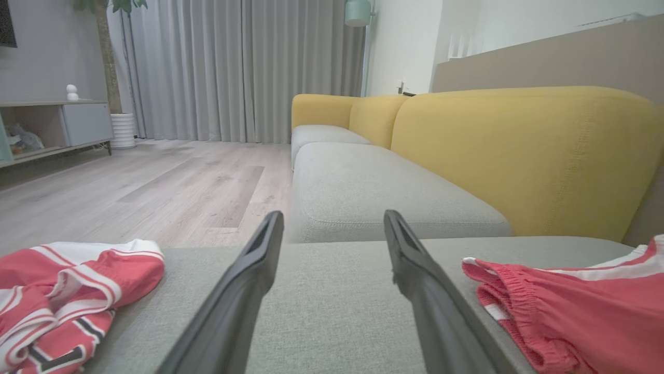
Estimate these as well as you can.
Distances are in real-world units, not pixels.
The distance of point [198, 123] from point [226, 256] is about 11.7 ft.
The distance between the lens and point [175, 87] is 10.3 ft.
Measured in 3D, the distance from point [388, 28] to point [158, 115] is 9.7 ft.
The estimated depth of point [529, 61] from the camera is 3.3 ft.
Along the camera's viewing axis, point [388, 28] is 8.3 ft out.
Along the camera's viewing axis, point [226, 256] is 1.1 ft out.
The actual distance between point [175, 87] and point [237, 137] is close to 3.1 ft.
